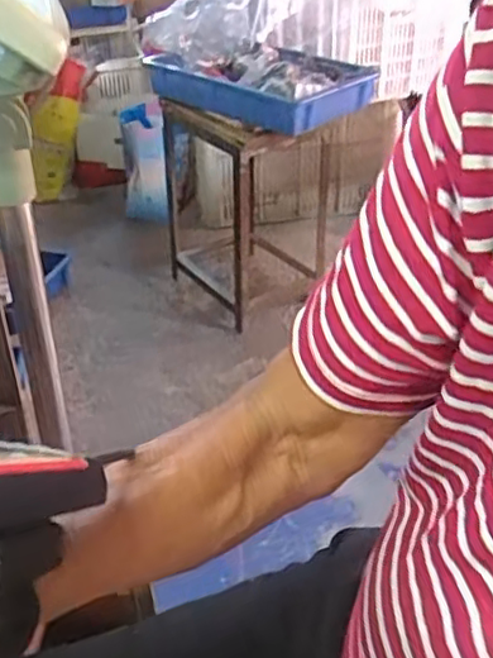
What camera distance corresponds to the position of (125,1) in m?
2.67

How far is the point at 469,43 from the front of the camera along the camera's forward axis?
0.24 metres

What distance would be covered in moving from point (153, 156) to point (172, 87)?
52.5 cm

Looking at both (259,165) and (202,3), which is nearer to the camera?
(202,3)

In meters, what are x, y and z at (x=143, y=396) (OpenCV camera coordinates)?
(-0.210, 0.137, 1.495)

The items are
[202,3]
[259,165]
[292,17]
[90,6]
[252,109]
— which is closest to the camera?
[252,109]

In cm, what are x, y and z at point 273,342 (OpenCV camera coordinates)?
(5.9, 2.9, 163.0)

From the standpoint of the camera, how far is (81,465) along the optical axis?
0.844ft

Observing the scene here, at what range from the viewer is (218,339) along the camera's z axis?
1.63 m

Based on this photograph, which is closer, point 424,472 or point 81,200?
point 424,472

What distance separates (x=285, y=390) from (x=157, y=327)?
53.37 inches

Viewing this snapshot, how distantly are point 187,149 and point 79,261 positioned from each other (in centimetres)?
49.5

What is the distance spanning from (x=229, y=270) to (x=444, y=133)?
65.17 inches

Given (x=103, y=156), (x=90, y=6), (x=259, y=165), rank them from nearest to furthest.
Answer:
(x=259, y=165)
(x=103, y=156)
(x=90, y=6)

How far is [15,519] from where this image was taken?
23.6 centimetres

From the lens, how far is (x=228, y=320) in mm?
1677

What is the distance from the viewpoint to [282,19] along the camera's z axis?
172.6 centimetres

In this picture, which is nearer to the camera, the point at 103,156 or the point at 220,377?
the point at 220,377

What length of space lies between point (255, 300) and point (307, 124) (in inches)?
16.72

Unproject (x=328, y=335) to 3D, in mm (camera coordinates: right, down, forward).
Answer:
(34, 3, 313)

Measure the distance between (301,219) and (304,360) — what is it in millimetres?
1731

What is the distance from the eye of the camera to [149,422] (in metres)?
1.45

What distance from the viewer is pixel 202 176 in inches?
81.52
